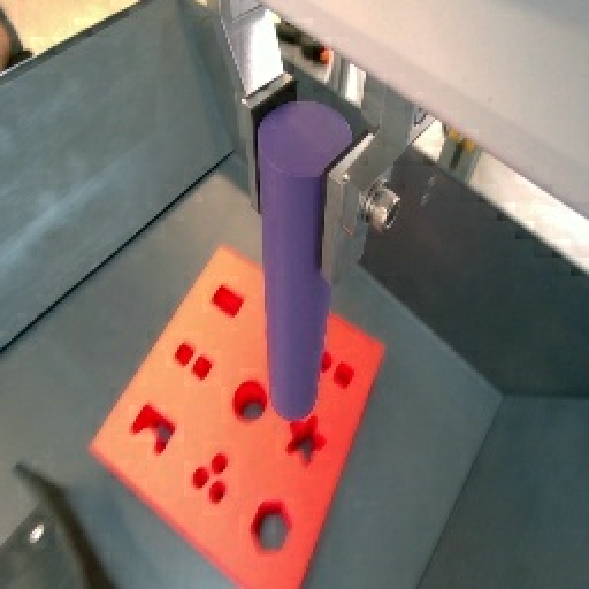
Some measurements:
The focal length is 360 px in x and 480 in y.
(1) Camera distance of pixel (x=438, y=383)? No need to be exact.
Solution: 45 cm.
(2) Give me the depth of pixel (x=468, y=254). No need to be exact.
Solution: 39 cm.
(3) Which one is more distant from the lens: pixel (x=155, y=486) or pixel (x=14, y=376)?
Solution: Pixel (x=14, y=376).
